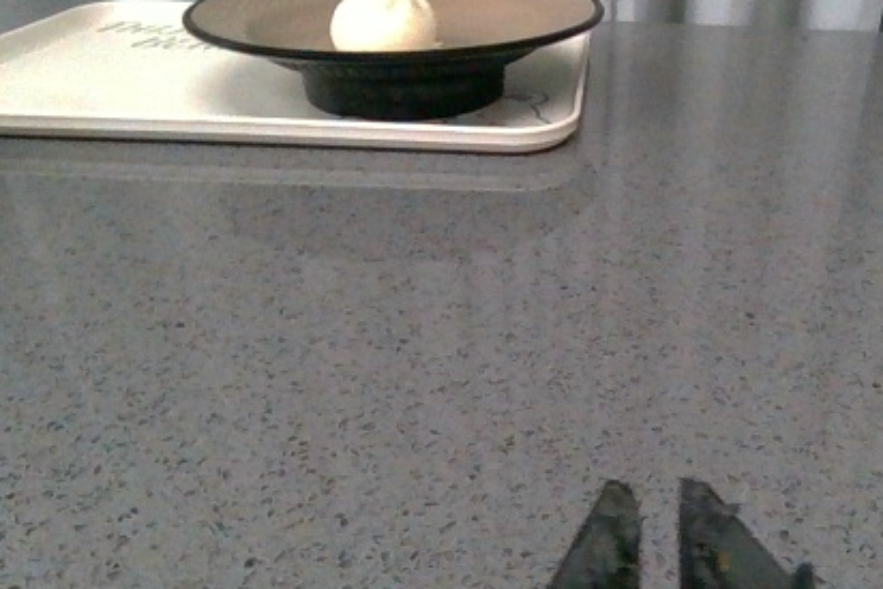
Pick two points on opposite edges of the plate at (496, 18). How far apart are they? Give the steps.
Physical span ≈ 15.9 cm
Edge pixels: (211, 43), (549, 43)
Apparent span = 549 − 211 = 338 px
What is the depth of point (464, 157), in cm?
41.1
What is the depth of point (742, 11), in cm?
69.4
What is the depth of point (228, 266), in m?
0.311
